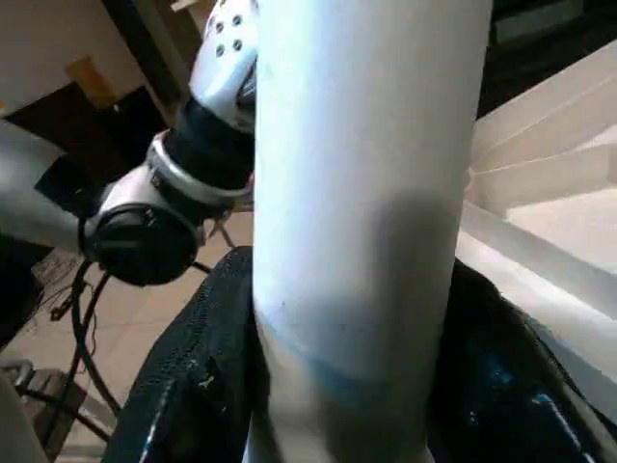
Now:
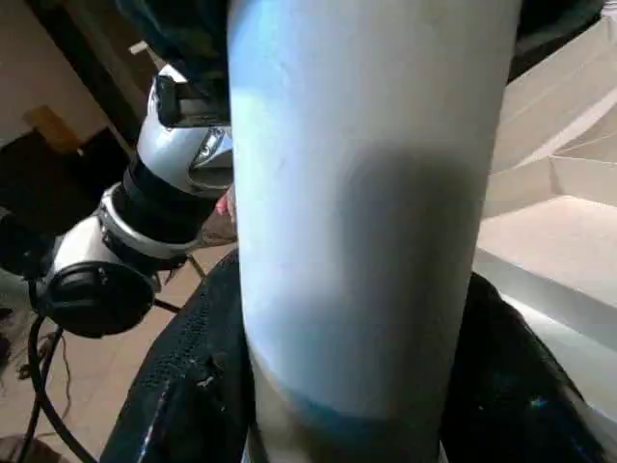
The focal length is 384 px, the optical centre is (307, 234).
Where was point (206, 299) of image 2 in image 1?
on the gripper
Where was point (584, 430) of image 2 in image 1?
on the gripper
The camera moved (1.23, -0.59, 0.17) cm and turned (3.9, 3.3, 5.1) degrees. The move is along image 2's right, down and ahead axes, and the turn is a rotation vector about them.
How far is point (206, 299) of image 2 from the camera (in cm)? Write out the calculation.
Match in image 1: it moves with the camera, so can't triangulate
Depth ≈ 7.8 cm
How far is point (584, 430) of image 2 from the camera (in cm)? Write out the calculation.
Match in image 1: it moves with the camera, so can't triangulate
Depth ≈ 5.4 cm
